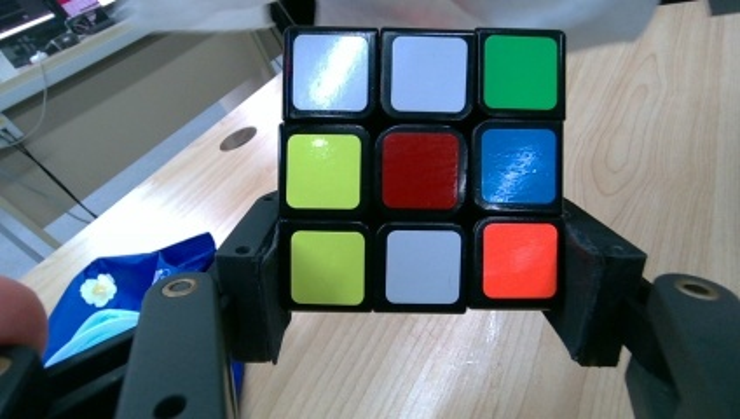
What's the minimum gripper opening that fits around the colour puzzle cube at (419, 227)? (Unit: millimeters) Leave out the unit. 60
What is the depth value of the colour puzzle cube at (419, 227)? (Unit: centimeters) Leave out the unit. 8.1
